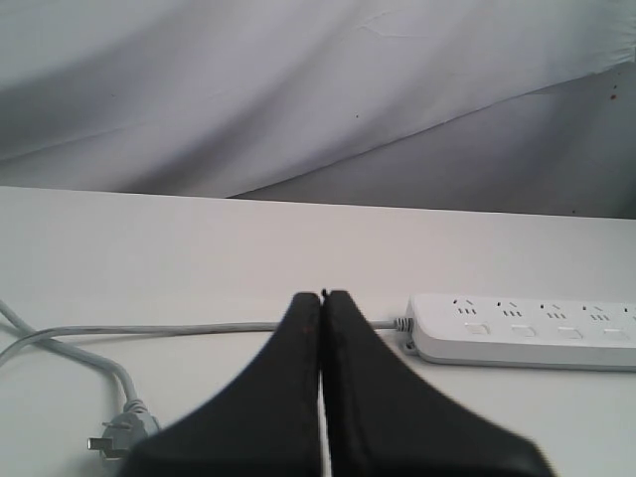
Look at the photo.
what is distance of the spot at pixel [108, 333] to the camera
Options: 92.0 centimeters | 61.7 centimeters | 41.4 centimeters
41.4 centimeters
How far off is the spot at pixel [48, 280] from whoever took this picture?
Options: 149.8 centimeters | 84.5 centimeters | 26.9 centimeters | 47.7 centimeters
47.7 centimeters
Which has the larger depth value, the spot at pixel [357, 91] or the spot at pixel [100, 29]?
Options: the spot at pixel [357, 91] | the spot at pixel [100, 29]
the spot at pixel [357, 91]
Is the camera closer to the spot at pixel [194, 290] than to the spot at pixel [217, 379]?
Options: No | Yes
No
At what distance from the camera does the spot at pixel [202, 361] appear?
Options: 39.5 centimeters | 58.5 centimeters | 26.7 centimeters | 18.1 centimeters
39.5 centimeters
